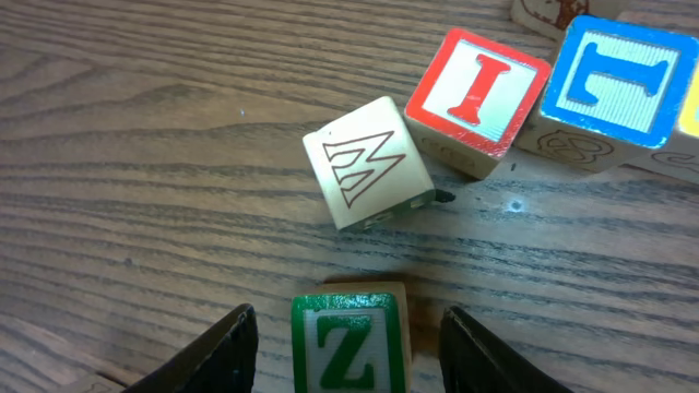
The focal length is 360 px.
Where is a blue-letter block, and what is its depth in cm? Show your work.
Location: (605, 114)
Opposite edges: (583, 167), (633, 25)
Size in the image = sqrt((633 - 583)**2 + (167 - 25)**2) = 151 px
True size ~ 4.0 cm
Depth = focal length * true size / size in the image = 360 * 4.0 / 151 = 9.5 cm
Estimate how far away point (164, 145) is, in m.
0.151
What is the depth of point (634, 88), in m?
0.088
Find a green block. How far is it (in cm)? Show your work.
Location: (351, 338)
Opposite edges: (293, 343), (408, 337)
Size in the image = sqrt((408 - 293)**2 + (343 - 337)**2) = 115 px
True size ~ 3.1 cm
Depth = focal length * true size / size in the image = 360 * 3.1 / 115 = 9.7 cm
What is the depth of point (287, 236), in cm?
13.4
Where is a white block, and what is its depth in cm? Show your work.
Location: (375, 180)
Opposite edges: (321, 186), (414, 146)
Size in the image = sqrt((414 - 321)**2 + (186 - 146)**2) = 101 px
True size ~ 2.8 cm
Depth = focal length * true size / size in the image = 360 * 2.8 / 101 = 10.0 cm
